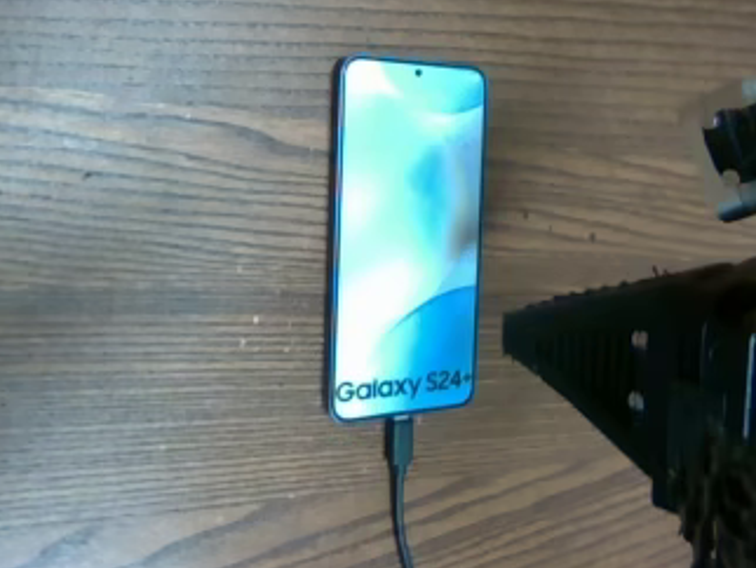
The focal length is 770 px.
What is the fingertip distance to the phone @ 409,106?
A: 254 millimetres
B: 495 millimetres
C: 130 millimetres
D: 965 millimetres
=> A
